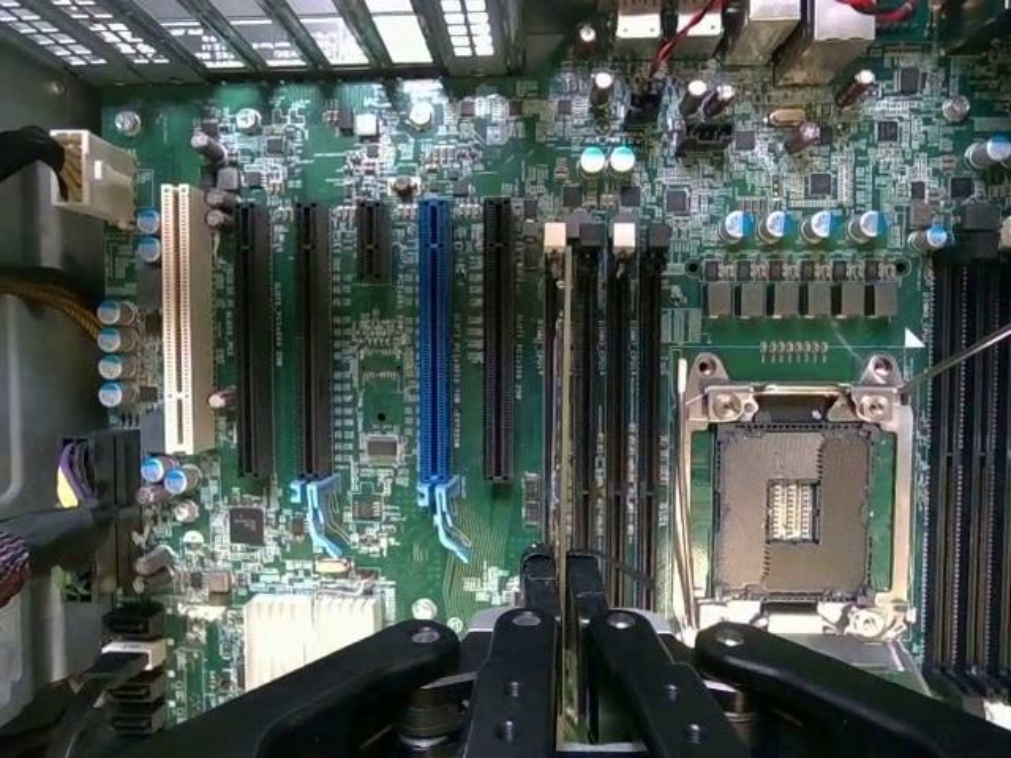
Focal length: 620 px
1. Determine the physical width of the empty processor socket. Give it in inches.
1.9 inches
